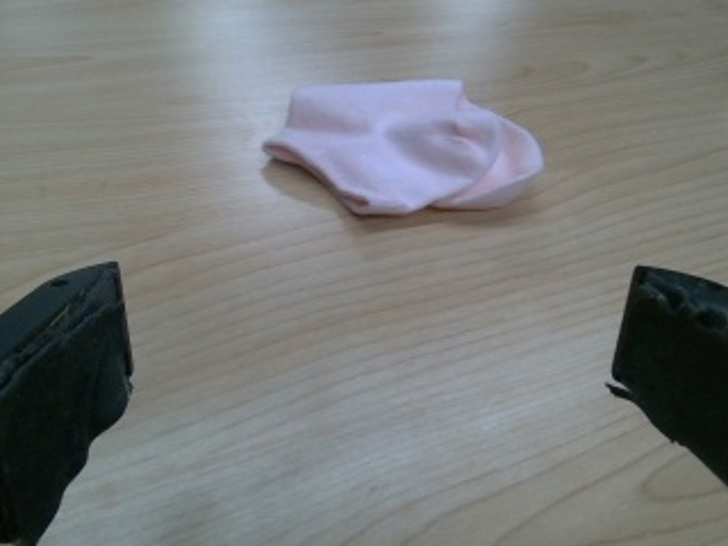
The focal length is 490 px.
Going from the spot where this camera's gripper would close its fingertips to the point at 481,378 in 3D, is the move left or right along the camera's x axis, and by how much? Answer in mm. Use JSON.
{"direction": "right", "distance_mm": 36}

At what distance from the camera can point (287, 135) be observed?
21.2 cm

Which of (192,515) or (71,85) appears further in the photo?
(71,85)

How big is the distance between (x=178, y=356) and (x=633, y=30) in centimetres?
39.7

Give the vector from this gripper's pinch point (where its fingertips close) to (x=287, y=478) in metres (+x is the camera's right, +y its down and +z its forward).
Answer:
(-0.020, 0.047, 0.014)

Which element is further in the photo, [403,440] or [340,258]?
[340,258]

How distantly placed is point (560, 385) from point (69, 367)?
0.141 meters

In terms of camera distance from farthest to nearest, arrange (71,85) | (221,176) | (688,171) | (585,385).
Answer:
(688,171) > (71,85) > (221,176) > (585,385)

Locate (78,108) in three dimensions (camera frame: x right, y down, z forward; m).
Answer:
(-0.133, -0.077, 0.217)

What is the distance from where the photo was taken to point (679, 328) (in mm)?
79

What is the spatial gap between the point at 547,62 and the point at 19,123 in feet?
0.976

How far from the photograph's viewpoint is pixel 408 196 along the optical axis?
19.7cm

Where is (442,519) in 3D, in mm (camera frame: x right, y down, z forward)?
(20, 63, 127)

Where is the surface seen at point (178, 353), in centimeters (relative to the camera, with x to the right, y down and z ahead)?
(-5.6, 2.4, 14.4)

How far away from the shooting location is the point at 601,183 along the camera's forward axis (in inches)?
9.36

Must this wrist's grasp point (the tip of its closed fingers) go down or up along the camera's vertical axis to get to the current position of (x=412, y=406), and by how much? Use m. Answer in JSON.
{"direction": "down", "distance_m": 0.033}

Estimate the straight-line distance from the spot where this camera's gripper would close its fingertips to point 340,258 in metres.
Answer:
0.069

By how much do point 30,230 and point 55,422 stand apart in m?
0.133

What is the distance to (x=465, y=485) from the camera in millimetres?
134

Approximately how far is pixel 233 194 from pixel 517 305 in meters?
0.116

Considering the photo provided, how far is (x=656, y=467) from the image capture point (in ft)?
0.480

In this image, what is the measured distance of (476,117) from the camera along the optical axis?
205 millimetres

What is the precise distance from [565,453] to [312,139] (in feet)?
0.491

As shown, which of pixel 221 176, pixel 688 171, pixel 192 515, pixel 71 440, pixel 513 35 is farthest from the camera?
pixel 513 35

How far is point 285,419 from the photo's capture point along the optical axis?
137 mm

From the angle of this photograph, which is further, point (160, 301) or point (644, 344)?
point (160, 301)

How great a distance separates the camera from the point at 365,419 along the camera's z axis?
0.464ft
